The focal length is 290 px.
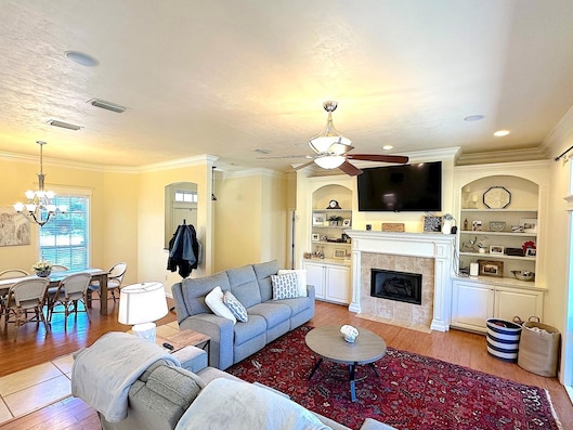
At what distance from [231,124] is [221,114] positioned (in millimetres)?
320

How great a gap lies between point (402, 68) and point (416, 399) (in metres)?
2.88

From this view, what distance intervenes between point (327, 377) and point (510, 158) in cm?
431

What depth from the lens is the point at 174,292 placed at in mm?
3405

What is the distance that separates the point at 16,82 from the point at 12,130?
76.1 inches

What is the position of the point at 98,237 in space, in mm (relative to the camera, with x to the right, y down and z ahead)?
(-4124, 513, 6484)

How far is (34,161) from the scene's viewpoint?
5.64 m

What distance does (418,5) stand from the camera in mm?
1489

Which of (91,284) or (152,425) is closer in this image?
(152,425)

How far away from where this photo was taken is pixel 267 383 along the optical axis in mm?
2912

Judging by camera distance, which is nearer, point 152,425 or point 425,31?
point 152,425

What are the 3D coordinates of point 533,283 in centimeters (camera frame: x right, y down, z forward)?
(356, 99, 404)

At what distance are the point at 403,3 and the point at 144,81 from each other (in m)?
1.96

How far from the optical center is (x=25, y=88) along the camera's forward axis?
2.59 meters

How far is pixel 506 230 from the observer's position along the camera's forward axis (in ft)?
14.6

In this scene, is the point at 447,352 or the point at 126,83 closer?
the point at 126,83

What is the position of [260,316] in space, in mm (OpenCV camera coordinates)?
(-323, 1293, 3642)

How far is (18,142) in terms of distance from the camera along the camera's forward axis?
4539 millimetres

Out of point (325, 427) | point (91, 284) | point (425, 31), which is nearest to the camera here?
point (325, 427)

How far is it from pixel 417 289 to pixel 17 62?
5325 millimetres

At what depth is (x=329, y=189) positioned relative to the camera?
6357mm

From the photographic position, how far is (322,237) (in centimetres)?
634

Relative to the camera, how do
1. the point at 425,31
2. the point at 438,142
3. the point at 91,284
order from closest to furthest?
the point at 425,31 → the point at 438,142 → the point at 91,284
